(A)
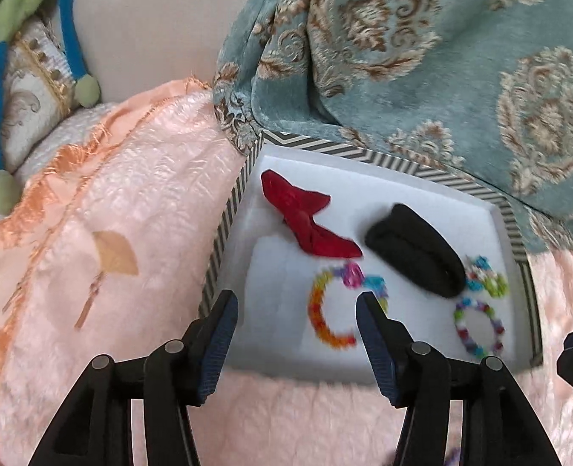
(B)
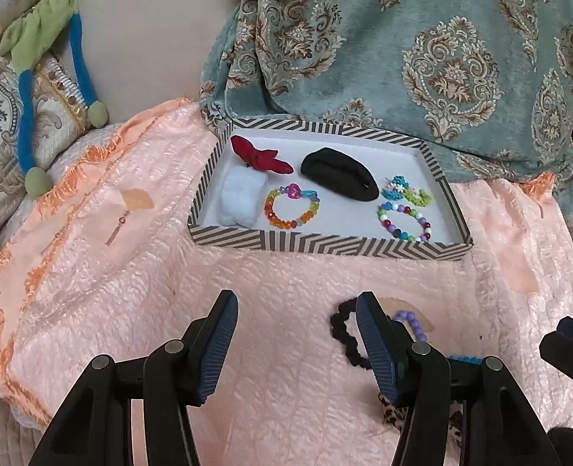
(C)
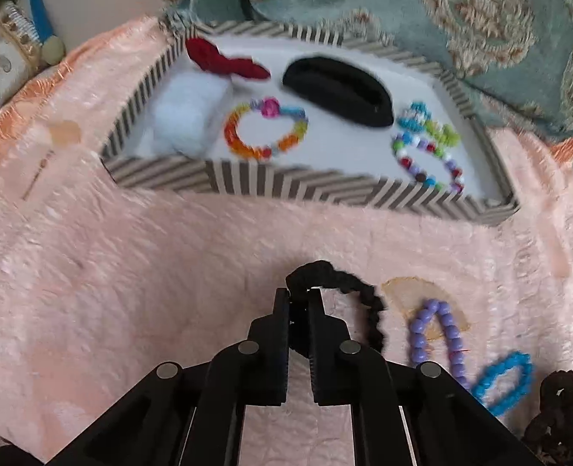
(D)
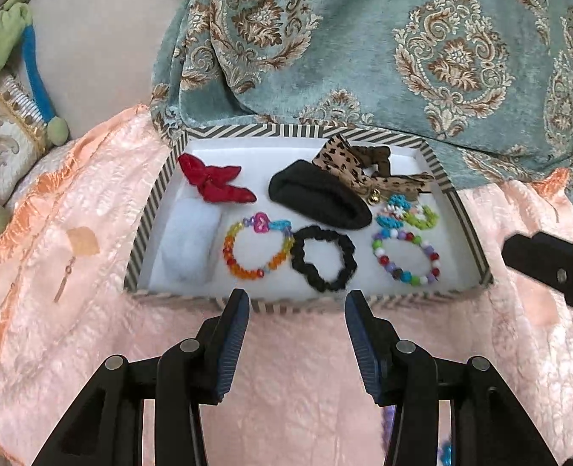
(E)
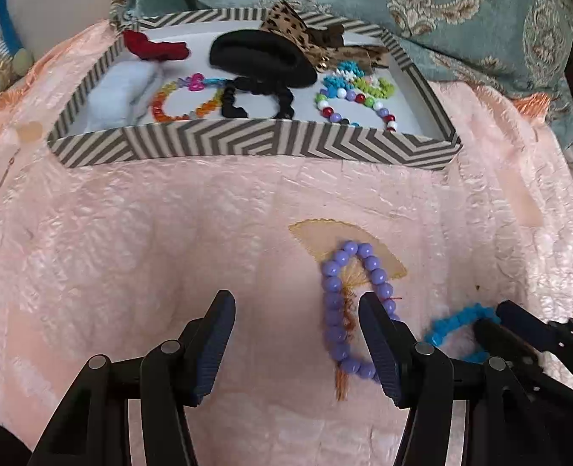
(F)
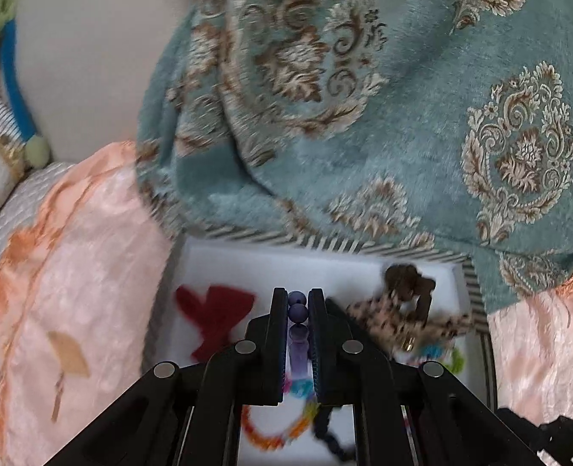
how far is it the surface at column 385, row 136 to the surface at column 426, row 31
My estimate is 4.8 inches.
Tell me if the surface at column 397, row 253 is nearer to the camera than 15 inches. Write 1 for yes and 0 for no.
1
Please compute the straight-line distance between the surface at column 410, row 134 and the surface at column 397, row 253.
Roughly 5.1 inches.
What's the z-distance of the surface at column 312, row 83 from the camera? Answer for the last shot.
About 9.6 inches from the camera.
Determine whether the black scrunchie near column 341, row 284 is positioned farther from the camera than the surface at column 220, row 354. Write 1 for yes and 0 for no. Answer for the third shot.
1
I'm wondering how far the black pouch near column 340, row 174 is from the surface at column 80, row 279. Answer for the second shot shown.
Close to 13.8 inches.
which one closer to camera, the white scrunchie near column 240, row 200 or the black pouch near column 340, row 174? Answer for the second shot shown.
I'd say the white scrunchie.
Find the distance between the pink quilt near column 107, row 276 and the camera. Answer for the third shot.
It's 5.2 inches away.
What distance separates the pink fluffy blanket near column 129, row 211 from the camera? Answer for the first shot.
The depth is 9.4 inches.
